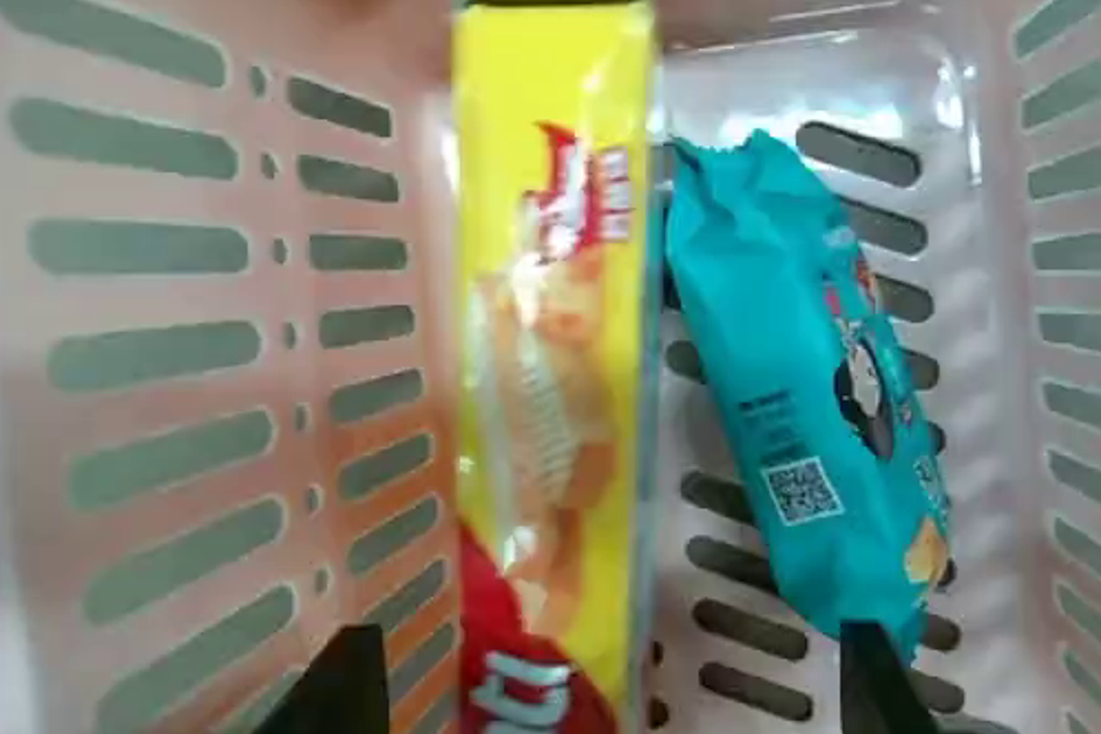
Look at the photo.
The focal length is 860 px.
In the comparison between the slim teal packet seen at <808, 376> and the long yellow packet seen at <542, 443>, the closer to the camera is the long yellow packet.
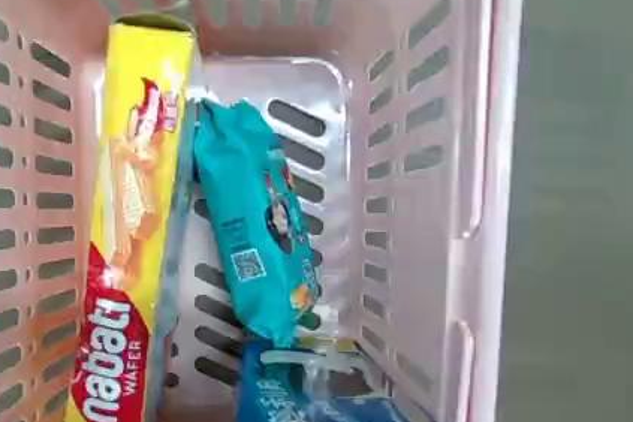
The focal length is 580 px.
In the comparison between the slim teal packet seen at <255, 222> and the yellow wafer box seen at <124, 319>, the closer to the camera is the yellow wafer box.
